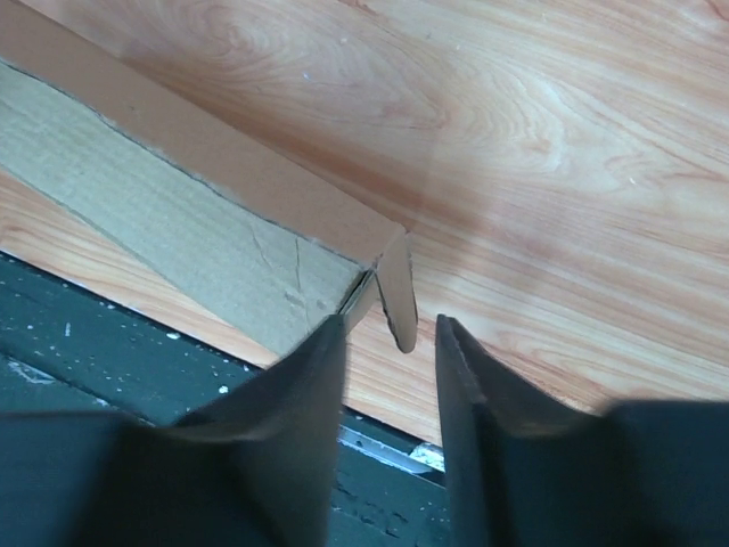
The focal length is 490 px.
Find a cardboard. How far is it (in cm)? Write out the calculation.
Location: (248, 233)
Edge pixels: (121, 244), (201, 110)
Apparent size = sqrt((201 - 121)**2 + (244 - 110)**2) = 156 px
Real size ~ 5.4 cm
Depth = focal length * real size / apparent size = 490 * 5.4 / 156 = 17.0 cm
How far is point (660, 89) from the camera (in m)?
0.218
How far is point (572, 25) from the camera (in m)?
0.217
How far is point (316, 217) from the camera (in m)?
0.154
